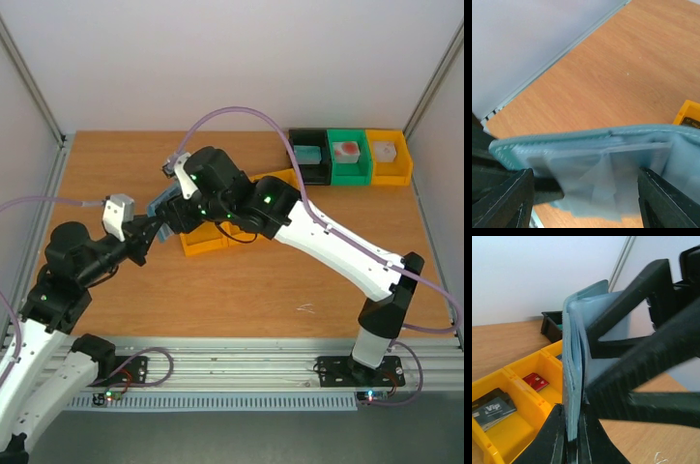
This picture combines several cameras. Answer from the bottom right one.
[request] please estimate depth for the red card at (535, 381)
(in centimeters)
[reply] Approx. 48.8 centimeters.
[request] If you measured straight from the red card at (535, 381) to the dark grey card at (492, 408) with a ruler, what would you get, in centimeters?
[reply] Approx. 14.3 centimeters.
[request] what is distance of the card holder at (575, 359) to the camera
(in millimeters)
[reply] Approx. 82 millimeters.
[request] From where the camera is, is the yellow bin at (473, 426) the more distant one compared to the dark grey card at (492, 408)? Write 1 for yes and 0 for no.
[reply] 0
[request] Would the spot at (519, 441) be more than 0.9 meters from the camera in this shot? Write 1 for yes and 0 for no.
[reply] 0
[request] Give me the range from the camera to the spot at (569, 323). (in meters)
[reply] Approx. 0.096 meters.
